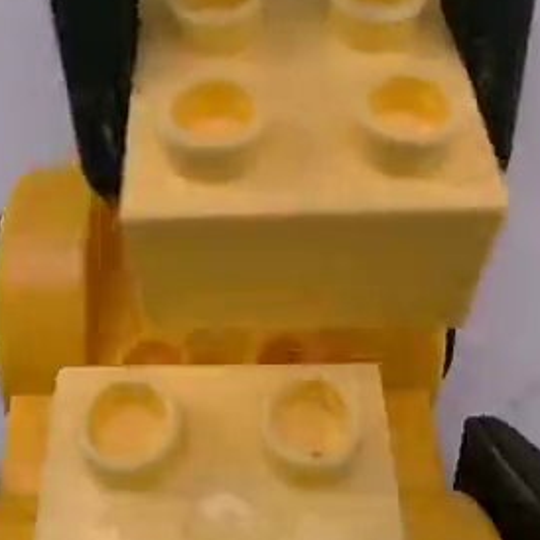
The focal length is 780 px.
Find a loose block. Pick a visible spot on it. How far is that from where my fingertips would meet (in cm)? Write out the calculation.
Where the fingertips would meet: at (232, 467), depth: about 9.5 cm
Loose block: at (316, 265), depth: about 7.0 cm
Forward = object depth - fingertip depth = 7.0 - 9.5 = -2.5 cm
Right of the fingertips: about 0.7 cm
Down from the fingertips: about -2.8 cm
Straight-line distance = sqrt(forward^2 + right^2 + down^2) = sqrt((-2.5)^2 + 0.7^2 + (-2.8)^2) = 3.8 cm
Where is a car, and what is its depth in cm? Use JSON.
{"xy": [46, 284], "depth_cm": 9.1}
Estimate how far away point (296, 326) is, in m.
0.079
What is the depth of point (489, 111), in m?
0.076
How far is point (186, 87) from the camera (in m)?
0.070
